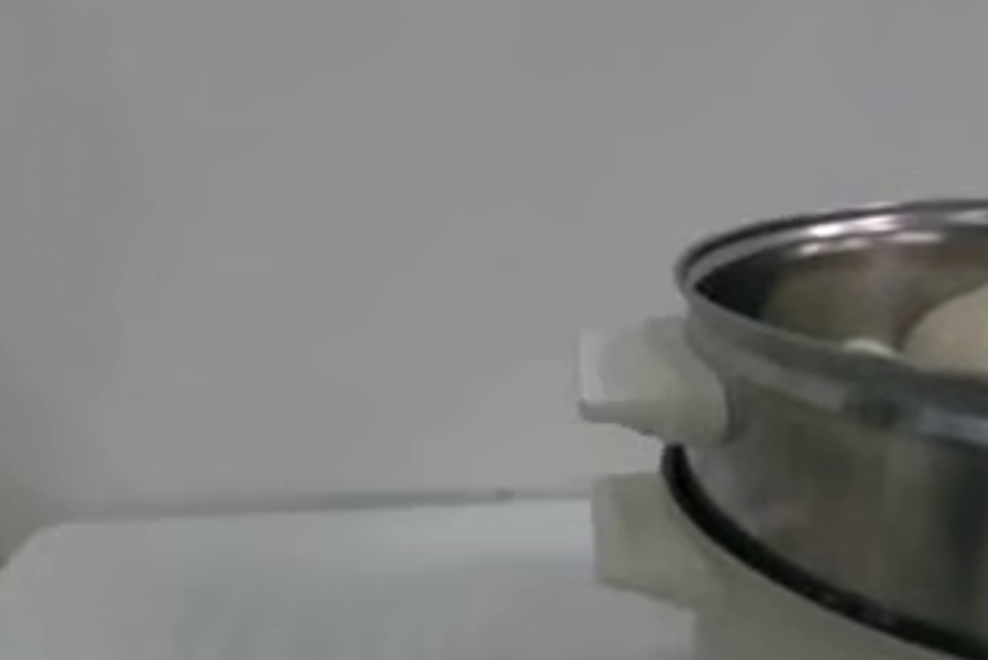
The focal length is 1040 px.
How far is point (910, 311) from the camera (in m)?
0.44
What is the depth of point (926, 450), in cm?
24.9
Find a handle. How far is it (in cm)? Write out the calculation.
Pixel: (648, 390)
Edges: (579, 382), (721, 382)
Apparent span = 721 - 579 = 142 px
Real span ≈ 4.6 cm
Depth = focal length · real span / apparent span = 1040 · 4.6 / 142 = 33.7 cm
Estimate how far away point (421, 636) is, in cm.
56.7
